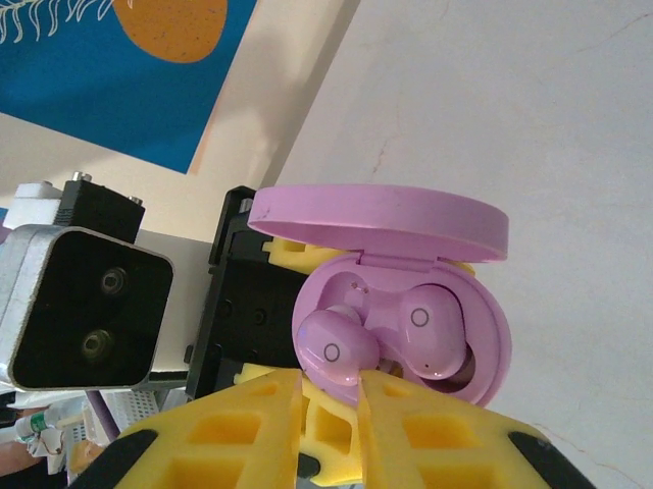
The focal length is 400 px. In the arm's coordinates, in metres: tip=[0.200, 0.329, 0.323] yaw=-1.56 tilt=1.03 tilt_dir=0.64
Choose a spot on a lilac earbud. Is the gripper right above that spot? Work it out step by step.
Lilac earbud: at (432, 325)
Going straight down, the gripper lands at: (337, 387)
Gap right in the picture ≈ 0.022 m
Gap up in the picture ≈ 0.014 m
Picture right, in the arm's axes = (cos(yaw), sin(yaw)) = (cos(-1.56), sin(-1.56)) = (0.011, -1.000)
Picture up, in the arm's axes = (-sin(yaw), cos(yaw)) = (1.000, 0.011)
Move = gap right × picture right + gap up × picture up = 0.022 × (0.011, -1.000) + 0.014 × (1.000, 0.011) = (0.014, -0.022) m
Goal = tip + move = (0.200, 0.329) + (0.014, -0.022) = (0.214, 0.307) m
Distance to move = √(0.014² + (-0.022)²) = 0.026 m
Lined up (within 0.02 m)? 0.026 ≥ 0.02, so no
